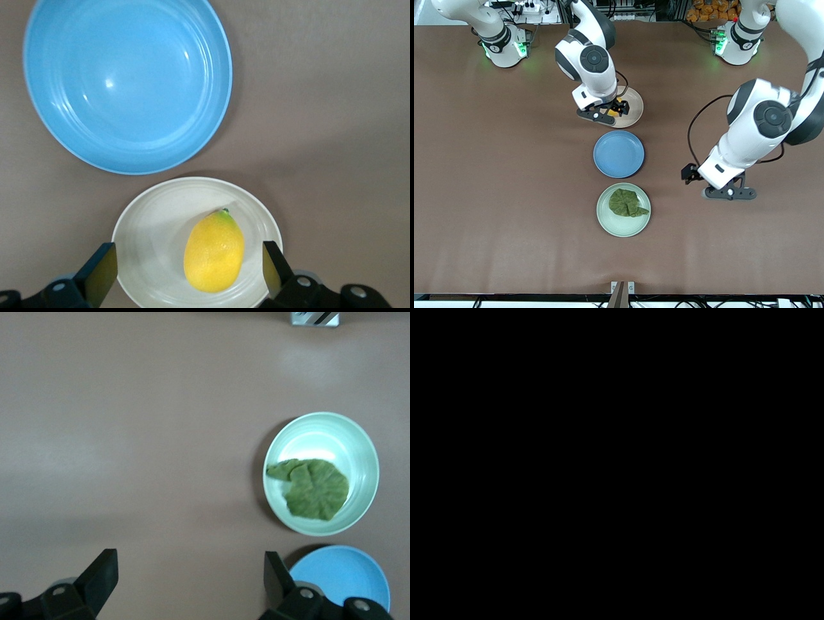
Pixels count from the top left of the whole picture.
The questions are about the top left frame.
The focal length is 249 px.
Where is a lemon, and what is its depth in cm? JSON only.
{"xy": [214, 252], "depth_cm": 24.4}
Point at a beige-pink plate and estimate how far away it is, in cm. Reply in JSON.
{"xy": [147, 231], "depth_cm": 29.7}
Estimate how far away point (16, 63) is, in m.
0.260
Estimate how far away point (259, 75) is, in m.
0.261
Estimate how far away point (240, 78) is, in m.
0.262
